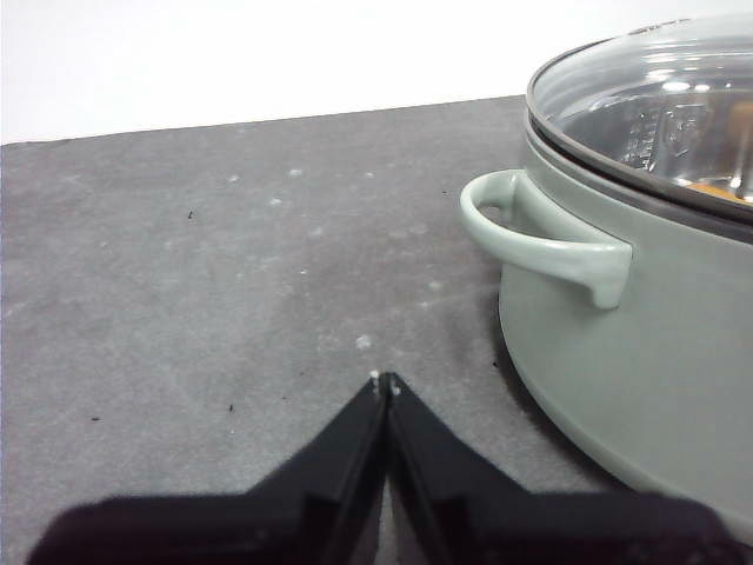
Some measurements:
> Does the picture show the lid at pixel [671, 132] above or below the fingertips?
The lid at pixel [671, 132] appears above the fingertips in the picture.
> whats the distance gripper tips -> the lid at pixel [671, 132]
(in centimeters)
The straight-line distance between the gripper tips and the lid at pixel [671, 132] is 26.9 cm.
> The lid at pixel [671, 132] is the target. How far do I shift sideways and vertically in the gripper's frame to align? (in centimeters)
Aligning the claw with the lid at pixel [671, 132] in the gripper's own frame takes 16.6 cm to the right and 4.5 cm up.
